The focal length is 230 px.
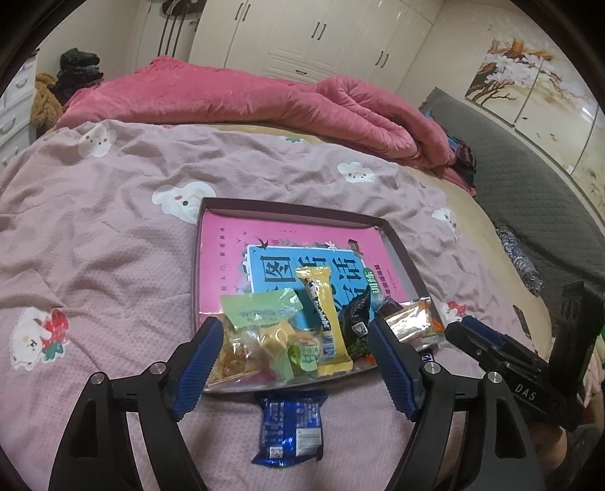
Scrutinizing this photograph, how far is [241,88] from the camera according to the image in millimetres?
527

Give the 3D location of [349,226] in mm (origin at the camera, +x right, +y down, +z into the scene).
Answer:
(84, -53, 371)

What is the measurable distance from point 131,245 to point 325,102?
709 mm

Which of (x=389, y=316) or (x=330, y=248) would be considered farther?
(x=330, y=248)

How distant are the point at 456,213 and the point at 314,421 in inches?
35.39

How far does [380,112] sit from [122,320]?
1.059 metres

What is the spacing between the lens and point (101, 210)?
21.8cm

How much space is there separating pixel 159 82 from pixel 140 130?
1.246ft

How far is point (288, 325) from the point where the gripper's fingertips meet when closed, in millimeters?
60

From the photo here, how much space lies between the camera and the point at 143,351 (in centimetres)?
16.1

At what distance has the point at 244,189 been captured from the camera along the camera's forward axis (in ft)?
1.122

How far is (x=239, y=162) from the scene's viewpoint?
0.376 m

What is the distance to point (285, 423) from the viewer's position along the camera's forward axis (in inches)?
6.03

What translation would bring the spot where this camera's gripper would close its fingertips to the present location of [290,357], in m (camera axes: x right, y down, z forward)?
(-0.006, 0.045, 0.045)

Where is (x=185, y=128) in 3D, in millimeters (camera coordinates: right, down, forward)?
(-230, -266, 382)

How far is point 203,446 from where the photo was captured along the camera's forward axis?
0.127 m

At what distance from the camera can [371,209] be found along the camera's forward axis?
411 millimetres

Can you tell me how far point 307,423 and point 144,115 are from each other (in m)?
0.641

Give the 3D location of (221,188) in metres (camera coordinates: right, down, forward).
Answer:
(-0.113, -0.104, 0.324)

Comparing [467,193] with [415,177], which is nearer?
[415,177]

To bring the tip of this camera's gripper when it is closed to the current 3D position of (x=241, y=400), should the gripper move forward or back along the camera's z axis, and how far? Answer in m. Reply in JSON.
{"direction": "forward", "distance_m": 0.029}

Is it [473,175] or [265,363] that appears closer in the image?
[265,363]

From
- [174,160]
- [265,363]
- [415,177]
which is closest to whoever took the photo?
[265,363]

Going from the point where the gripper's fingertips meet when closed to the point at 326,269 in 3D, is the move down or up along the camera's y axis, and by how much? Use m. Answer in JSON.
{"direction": "up", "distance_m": 0.023}

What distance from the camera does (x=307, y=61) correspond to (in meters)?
1.781

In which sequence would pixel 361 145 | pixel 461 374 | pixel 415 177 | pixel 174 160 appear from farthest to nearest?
pixel 415 177, pixel 361 145, pixel 174 160, pixel 461 374

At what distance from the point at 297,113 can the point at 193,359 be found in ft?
2.333
